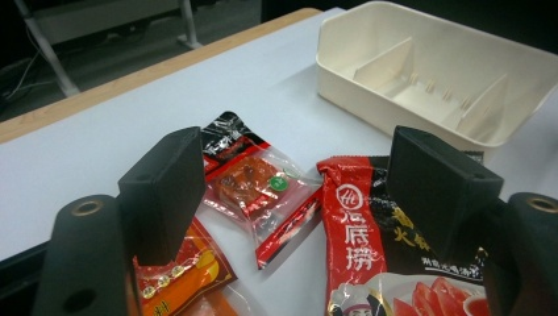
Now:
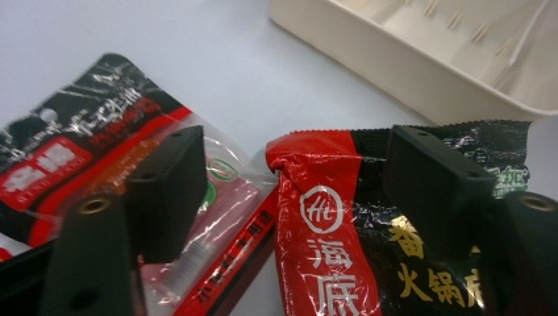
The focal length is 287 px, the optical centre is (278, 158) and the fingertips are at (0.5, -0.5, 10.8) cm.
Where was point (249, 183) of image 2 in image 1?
[305, 184]
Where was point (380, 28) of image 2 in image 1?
[390, 100]
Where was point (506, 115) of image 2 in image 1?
[467, 147]
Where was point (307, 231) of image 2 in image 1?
[340, 207]
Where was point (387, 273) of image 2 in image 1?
[387, 228]
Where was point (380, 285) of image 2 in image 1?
[382, 233]
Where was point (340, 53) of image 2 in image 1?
[364, 114]
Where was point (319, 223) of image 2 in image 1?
[347, 204]
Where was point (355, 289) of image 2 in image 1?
[367, 232]
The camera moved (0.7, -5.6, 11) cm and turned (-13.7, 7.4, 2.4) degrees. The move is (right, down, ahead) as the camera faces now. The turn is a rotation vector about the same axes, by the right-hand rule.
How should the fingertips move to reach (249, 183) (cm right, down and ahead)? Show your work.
Match in image 1: (305, 184)
Lens distortion: small
With the camera's turn undone = (305, 184) rotated by (13.7, -7.4, -2.4) degrees = (267, 115)
Disparity in y = 115 - 183 = -68 px
Pixels from centre = 115 - 158 = -43 px
Depth = (focal length × move down - pixels from centre × move ahead) / disparity = (287 × (-5.6) - (-43) × 11) / (-68) = (-1607.2 - (-473)) / (-68) = -1134.2 / (-68) = 16.7 cm
Right of the camera = (x - centre x) × depth / focal length = (249 - 278) × 16.7 / 287 = -1.7 cm
Down from the camera = (y - centre y) × depth / focal length = (183 - 158) × 16.7 / 287 = 1.5 cm
Offset = (right, down, depth) - fingertips = (-1.7, 1.5, 16.7) - (0.5, -0.5, 10.8) = (-2.2, 2.0, 5.9) cm
Would the fingertips close on that exact spot? no
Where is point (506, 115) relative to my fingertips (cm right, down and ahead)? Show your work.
Match in image 1: (467, 147)
Lens distortion: small
With the camera's turn undone = (467, 147) rotated by (13.7, -7.4, -2.4) degrees = (422, 73)
Disparity in x = 422 - 506 = -84 px
Pixels from centre = 422 - 278 = 144 px
Depth = (focal length × move right - pixels from centre × move ahead) / disparity = (287 × 0.7 - 144 × 11) / (-84) = (200.9 - 1584) / (-84) = -1383.1 / (-84) = 16.5 cm
Right of the camera ≈ 13.3 cm
Down from the camera ≈ -2.5 cm
Offset = (right, down, depth) - fingertips = (13.3, -2.5, 16.5) - (0.5, -0.5, 10.8) = (12.8, -2.0, 5.7) cm
Would the fingertips close on that exact spot? no
